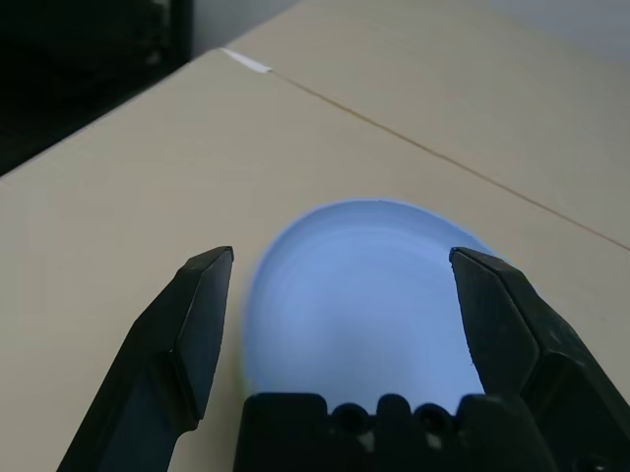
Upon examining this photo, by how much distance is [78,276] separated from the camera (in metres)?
0.225

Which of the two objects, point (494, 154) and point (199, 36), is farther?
point (199, 36)

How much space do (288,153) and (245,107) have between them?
0.235ft

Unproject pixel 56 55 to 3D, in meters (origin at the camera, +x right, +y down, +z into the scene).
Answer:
(-0.721, -0.503, 1.073)

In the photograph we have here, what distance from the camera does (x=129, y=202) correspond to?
0.268m

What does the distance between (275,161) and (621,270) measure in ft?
1.079

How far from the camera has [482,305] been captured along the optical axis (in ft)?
0.335

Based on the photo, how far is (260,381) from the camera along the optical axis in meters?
0.193

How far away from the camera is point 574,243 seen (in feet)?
1.183

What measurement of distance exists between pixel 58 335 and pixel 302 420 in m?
0.196

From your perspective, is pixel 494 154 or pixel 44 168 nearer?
pixel 44 168

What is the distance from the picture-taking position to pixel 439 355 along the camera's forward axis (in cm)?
23.8

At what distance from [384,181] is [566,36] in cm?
69.6

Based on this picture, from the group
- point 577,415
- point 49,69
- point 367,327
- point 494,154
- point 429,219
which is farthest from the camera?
point 49,69

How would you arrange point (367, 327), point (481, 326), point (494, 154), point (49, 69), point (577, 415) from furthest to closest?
point (49, 69) → point (494, 154) → point (367, 327) → point (481, 326) → point (577, 415)

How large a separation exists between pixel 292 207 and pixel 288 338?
11.4cm

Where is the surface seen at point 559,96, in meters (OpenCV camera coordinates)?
(0.362, -0.207, 0.571)

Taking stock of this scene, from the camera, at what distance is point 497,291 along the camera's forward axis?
0.313 ft

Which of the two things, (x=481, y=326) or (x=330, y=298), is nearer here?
(x=481, y=326)

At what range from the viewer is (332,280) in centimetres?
25.3

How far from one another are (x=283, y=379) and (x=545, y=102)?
1.806 ft

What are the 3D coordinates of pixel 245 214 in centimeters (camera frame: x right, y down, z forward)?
(-5.1, -1.6, 28.5)

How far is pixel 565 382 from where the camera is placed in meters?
0.075
